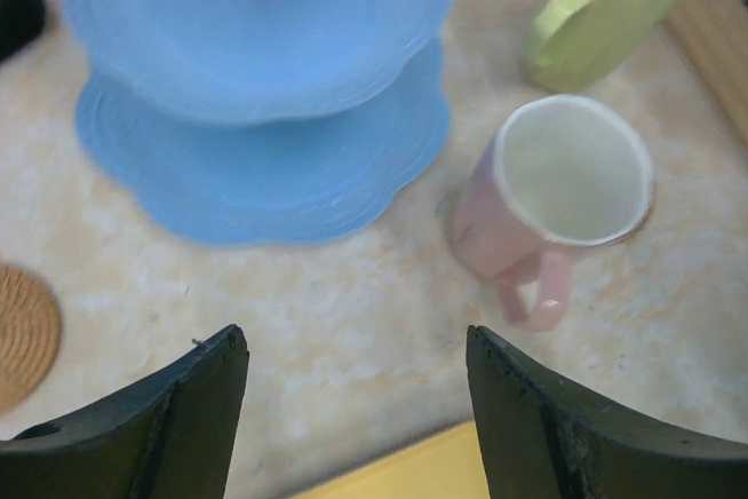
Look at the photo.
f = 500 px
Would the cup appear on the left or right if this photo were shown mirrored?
left
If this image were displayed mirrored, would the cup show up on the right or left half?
left
